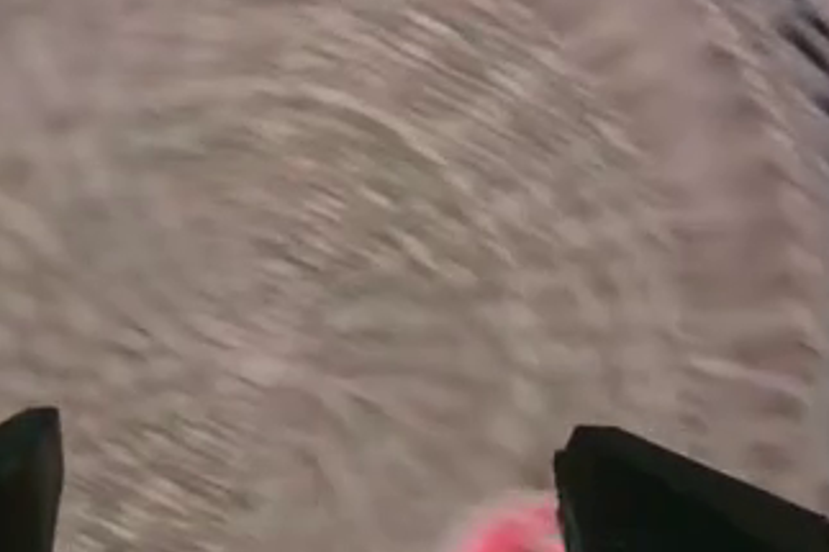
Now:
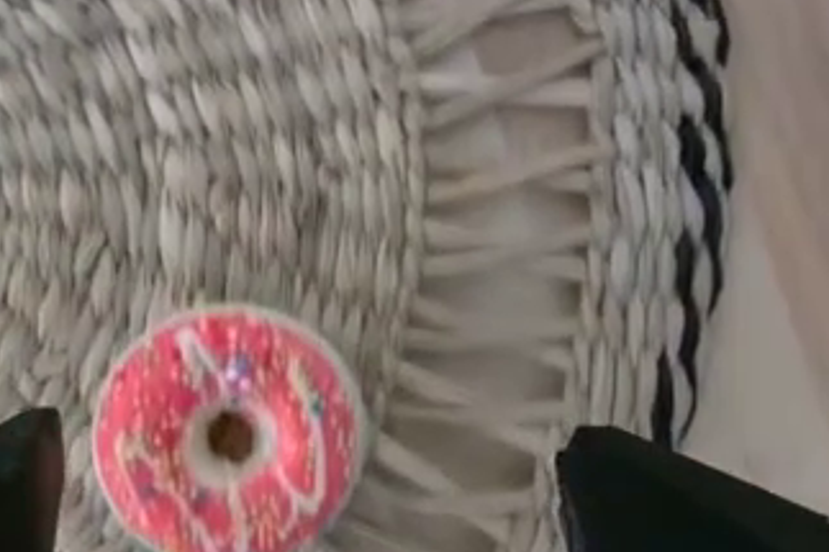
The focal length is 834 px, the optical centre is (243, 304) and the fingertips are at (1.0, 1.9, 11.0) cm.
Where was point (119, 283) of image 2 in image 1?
[483, 465]
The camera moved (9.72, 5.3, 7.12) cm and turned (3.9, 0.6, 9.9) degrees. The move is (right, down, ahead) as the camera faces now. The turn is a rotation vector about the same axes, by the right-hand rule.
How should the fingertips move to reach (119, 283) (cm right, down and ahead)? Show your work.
Match in image 1: (483, 465)
Lens distortion: small
Without the rotation = (483, 465) rotated by (-3.9, -0.6, -9.9) degrees = (506, 480)
Shift in x = 506 − 119 = 387 px
Pixels from centre = 506 − 243 = 263 px
Depth = (focal length × move right − pixels from centre × move ahead) ÷ shift = (834 × 9.72 − 263 × 7.12) ÷ 387 = (8106.48 − 1872.56) ÷ 387 = 6233.92 ÷ 387 = 16.1 cm
Right of the camera = (x − centre x) × depth ÷ focal length = (119 − 243) × 16.1 ÷ 834 = -2.4 cm
Down from the camera = (y − centre y) × depth ÷ focal length = (283 − 304) × 16.1 ÷ 834 = -0.4 cm
Offset = (right, down, depth) − fingertips = (-2.4, -0.4, 16.1) − (1.0, 1.9, 11.0) = (-3.4, -2.3, 5.1) cm
Between the fingers? no
